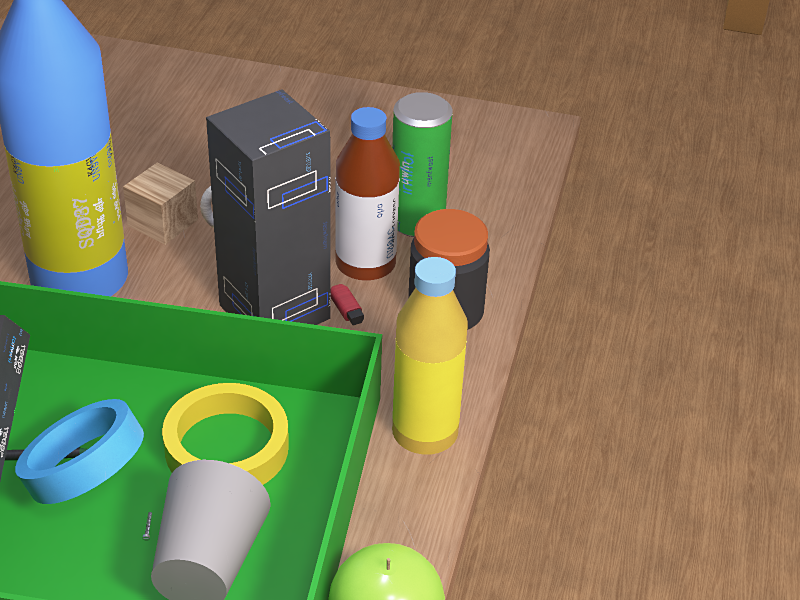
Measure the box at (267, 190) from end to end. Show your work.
Actual span ≈ 18.8 cm
Edge pixels: (267, 95), (267, 317)
Span in pixels = 317 − 95 = 222 px
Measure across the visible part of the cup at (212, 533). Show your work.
Actual span ≈ 6.6 cm
Edge pixels: (161, 524), (253, 541)
Span in pixels = √((253 − 161)² + (541 − 524)²) = 94 px
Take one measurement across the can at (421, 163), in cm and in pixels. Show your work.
Actual span ≈ 4.4 cm
Edge pixels: (400, 163), (448, 165)
Span in pixels = √((448 − 400)² + (165 − 163)²) = 48 px
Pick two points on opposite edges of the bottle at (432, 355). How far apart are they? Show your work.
Actual span ≈ 5.3 cm
Edge pixels: (395, 352), (464, 358)
Span in pixels = √((464 − 395)² + (358 − 352)²) = 69 px
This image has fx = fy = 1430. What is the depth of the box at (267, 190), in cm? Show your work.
Depth = focal length × actual span / span in pixels = 1430 × 18.8 / 222 = 121.1 cm
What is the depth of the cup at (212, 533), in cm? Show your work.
Depth = focal length × actual span / span in pixels = 1430 × 6.6 / 94 = 100.4 cm
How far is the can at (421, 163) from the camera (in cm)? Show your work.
Depth = focal length × actual span / span in pixels = 1430 × 4.4 / 48 = 131.1 cm
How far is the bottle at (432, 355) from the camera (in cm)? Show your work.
Depth = focal length × actual span / span in pixels = 1430 × 5.3 / 69 = 109.8 cm
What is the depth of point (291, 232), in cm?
117.5
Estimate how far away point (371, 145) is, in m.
1.23
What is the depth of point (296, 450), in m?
1.15
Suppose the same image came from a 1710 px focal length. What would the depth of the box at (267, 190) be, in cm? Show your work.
Depth = focal length × actual span / span in pixels = 1710 × 18.8 / 222 = 144.8 cm
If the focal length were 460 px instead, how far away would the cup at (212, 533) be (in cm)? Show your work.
Depth = focal length × actual span / span in pixels = 460 × 6.6 / 94 = 32.3 cm
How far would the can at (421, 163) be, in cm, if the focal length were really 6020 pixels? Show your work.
Depth = focal length × actual span / span in pixels = 6020 × 4.4 / 48 = 551.8 cm
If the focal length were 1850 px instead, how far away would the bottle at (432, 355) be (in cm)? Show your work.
Depth = focal length × actual span / span in pixels = 1850 × 5.3 / 69 = 142.1 cm
